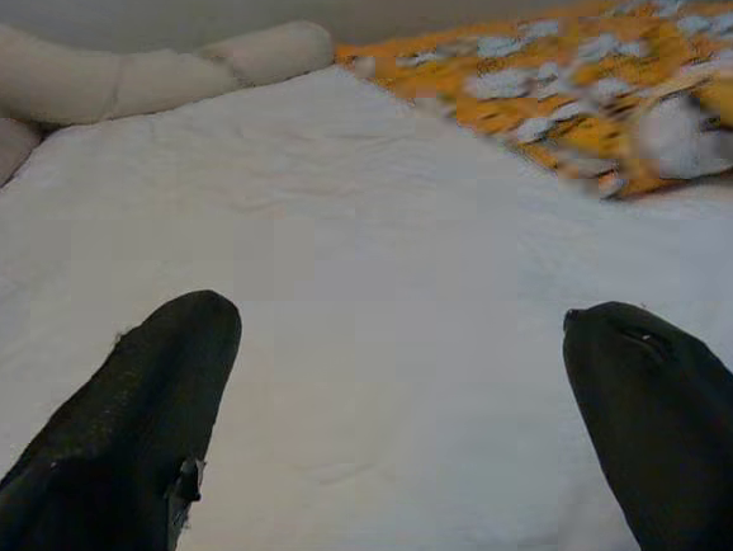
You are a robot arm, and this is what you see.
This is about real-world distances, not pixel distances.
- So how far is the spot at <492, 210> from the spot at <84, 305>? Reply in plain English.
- In the real scene, the spot at <492, 210> and the spot at <84, 305> are separated by 44.9 centimeters, point to point.
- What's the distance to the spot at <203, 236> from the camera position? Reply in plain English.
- The distance between the lens and the spot at <203, 236> is 63.0 centimeters.
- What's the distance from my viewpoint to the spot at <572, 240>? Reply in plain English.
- Looking through the camera, the spot at <572, 240> is about 51.6 centimeters away.
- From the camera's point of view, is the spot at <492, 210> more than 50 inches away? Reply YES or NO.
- NO
